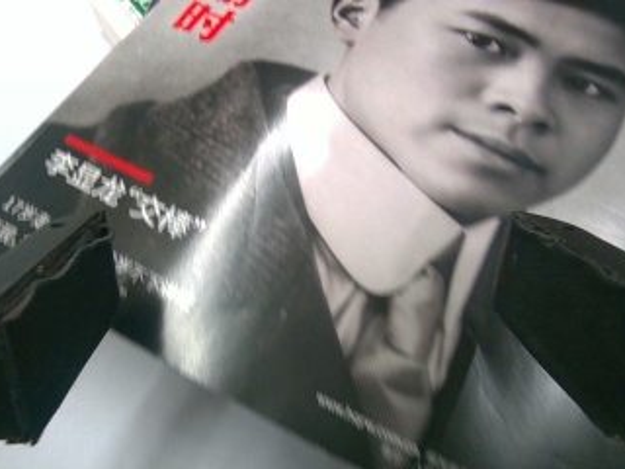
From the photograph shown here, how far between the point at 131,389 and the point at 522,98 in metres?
0.147

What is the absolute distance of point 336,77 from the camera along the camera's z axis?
0.445 ft

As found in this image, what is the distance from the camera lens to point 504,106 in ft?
0.426

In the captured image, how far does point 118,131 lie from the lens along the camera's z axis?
130 millimetres

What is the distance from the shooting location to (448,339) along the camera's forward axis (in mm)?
97

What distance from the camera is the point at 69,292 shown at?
7.3 cm

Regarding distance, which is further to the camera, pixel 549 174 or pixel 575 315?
pixel 549 174

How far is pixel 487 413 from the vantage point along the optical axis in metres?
0.092

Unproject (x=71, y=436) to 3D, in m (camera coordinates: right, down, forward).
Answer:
(-0.070, 0.058, 0.116)

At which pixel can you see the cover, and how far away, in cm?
(256, 147), 11.9 cm

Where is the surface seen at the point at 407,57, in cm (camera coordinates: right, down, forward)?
(3.0, -5.7, 13.9)

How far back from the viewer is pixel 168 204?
0.109 metres

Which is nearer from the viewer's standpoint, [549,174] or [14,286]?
[14,286]

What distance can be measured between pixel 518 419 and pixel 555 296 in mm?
29

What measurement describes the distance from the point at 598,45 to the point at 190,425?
184 millimetres

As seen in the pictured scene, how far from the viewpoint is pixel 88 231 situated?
83mm

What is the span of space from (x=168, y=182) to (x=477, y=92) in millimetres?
95
